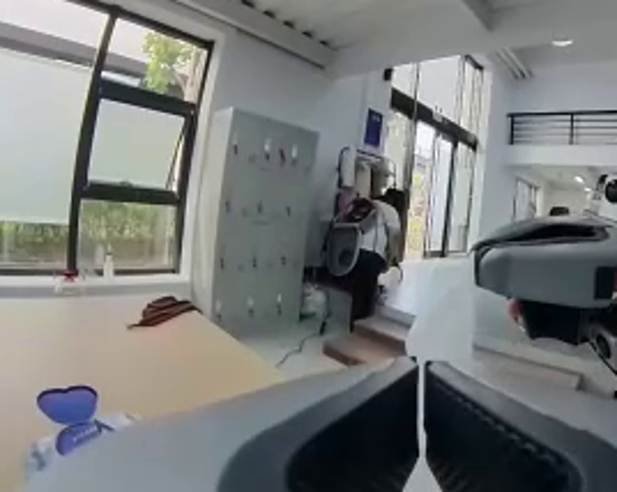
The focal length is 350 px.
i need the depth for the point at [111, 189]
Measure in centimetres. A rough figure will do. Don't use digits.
three hundred thirteen centimetres
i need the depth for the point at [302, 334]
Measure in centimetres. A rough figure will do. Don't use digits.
three hundred thirty-three centimetres
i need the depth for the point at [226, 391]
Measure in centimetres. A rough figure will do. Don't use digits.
eighty-five centimetres
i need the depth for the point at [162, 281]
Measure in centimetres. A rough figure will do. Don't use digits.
three hundred twenty-one centimetres
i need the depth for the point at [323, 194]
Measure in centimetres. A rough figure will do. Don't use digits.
three hundred ninety-seven centimetres
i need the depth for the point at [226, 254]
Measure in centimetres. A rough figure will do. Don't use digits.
three hundred two centimetres
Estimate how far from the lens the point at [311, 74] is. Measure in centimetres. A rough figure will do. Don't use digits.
three hundred seventy-seven centimetres
